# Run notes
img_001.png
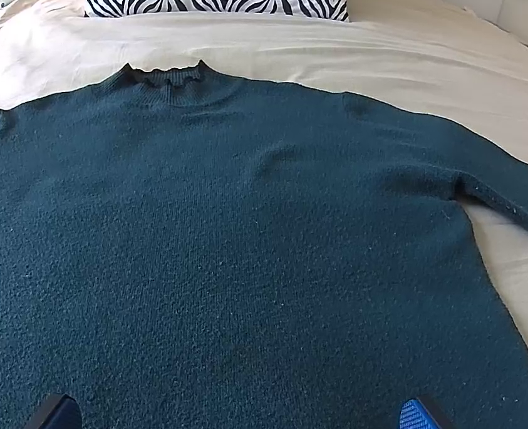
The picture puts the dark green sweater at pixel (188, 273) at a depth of 24 cm.
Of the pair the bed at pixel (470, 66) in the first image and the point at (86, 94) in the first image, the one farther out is the bed at pixel (470, 66) in the first image.
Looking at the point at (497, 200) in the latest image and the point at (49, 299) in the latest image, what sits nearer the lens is the point at (49, 299) in the latest image.
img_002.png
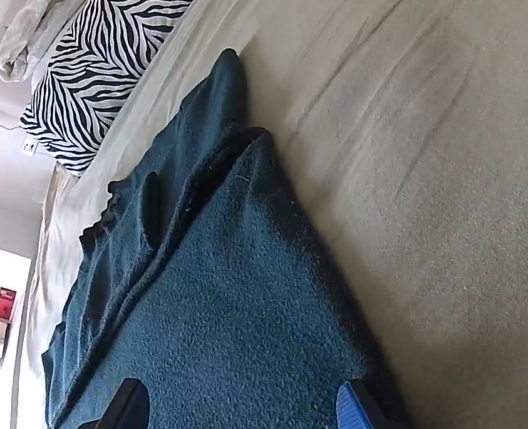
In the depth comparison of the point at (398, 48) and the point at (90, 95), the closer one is the point at (398, 48).
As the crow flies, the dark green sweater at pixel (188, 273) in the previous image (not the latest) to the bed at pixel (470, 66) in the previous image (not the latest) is 69 cm.
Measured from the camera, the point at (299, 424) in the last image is 14 cm away.
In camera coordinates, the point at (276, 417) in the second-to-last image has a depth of 18 cm.
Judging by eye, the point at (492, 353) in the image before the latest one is 21 cm from the camera.
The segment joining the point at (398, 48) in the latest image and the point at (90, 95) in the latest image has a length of 86 cm.
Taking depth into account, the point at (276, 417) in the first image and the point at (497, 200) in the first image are 28 cm apart.
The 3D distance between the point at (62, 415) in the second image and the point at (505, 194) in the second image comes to 52 cm.
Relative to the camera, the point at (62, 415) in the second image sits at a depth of 40 cm.
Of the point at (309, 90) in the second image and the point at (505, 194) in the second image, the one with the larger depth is the point at (309, 90) in the second image.
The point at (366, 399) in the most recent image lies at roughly 10 cm from the camera.
